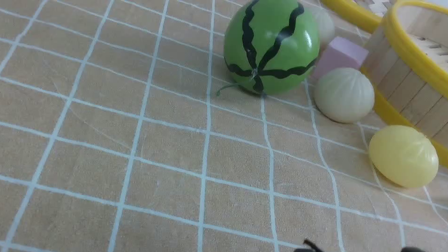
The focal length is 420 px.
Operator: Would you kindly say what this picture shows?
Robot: It shows a toy-like watermelon, bun-shaped items, a pinkish block and yellow-rimmed baskets on a checked cloth.
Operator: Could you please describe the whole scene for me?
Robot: A tan cloth with a pale grid pattern covers the surface, and much of it is empty. Towards the upper right are a striped green watermelon, a pinkish block and some pale and yellow bun-shaped items. Woven-looking containers with yellow rims stand at the right edge, and dark tips poke in at the bottom.
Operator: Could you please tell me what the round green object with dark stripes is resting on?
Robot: A checked cloth
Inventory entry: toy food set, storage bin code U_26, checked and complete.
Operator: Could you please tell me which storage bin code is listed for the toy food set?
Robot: The storage bin code listed is U_26.
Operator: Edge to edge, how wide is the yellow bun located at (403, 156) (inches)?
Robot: 2.1
